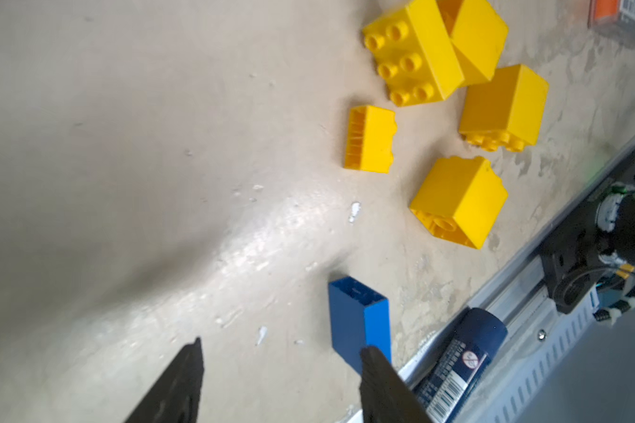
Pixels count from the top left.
Prompt: Look at the small yellow lego seen at x=457, y=203: is the small box seen at x=360, y=307 to its left or its right in the photo?
Response: Left

Prompt: To drag the small yellow lego seen at x=457, y=203 across to the small box seen at x=360, y=307, does it go up or down in the image?
Response: Down

